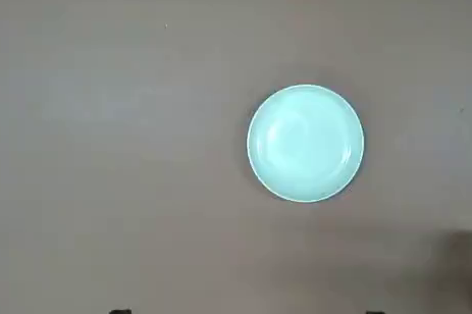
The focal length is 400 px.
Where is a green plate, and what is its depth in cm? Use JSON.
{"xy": [305, 135], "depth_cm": 68.4}
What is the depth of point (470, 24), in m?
0.691
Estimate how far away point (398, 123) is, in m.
0.701
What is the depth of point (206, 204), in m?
0.702
